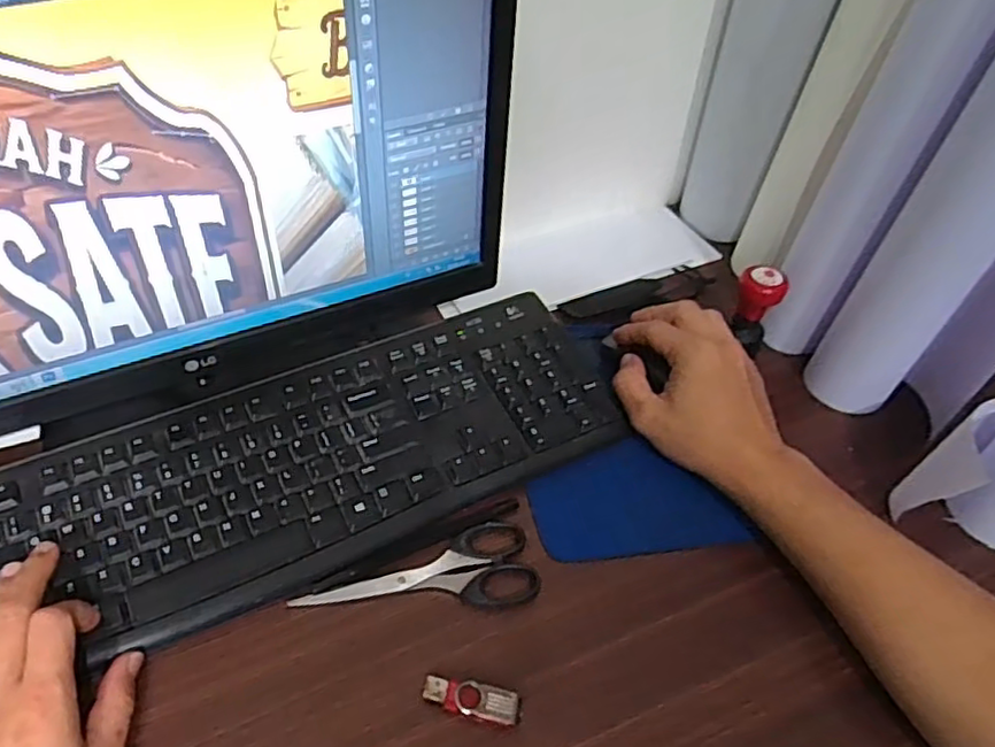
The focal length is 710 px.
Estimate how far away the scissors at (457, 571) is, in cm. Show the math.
Edge pixels: (289, 601), (532, 600)
Physical size across the view ≈ 15.3 cm
Size in the image = √((532 − 289)² + (601 − 600)²) = 243 px
Distance = focal length × physical size ÷ size in the image = 710 × 15.3 ÷ 243 = 44.7 cm
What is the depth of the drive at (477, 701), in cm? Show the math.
Edge pixels: (422, 687), (521, 714)
Physical size across the view ≈ 5.7 cm
Size in the image = √((521 − 422)² + (714 − 687)²) = 103 px
Distance = focal length × physical size ÷ size in the image = 710 × 5.7 ÷ 103 = 39.3 cm
